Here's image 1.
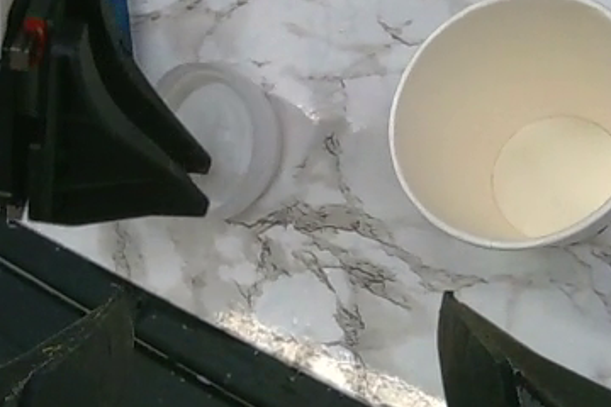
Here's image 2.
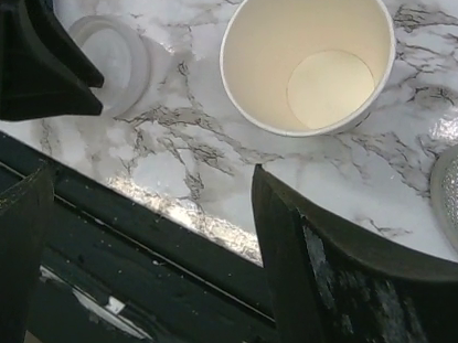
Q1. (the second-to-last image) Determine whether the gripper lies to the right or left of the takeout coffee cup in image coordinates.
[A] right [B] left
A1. [B] left

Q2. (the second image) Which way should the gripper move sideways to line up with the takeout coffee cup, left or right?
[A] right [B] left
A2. [A] right

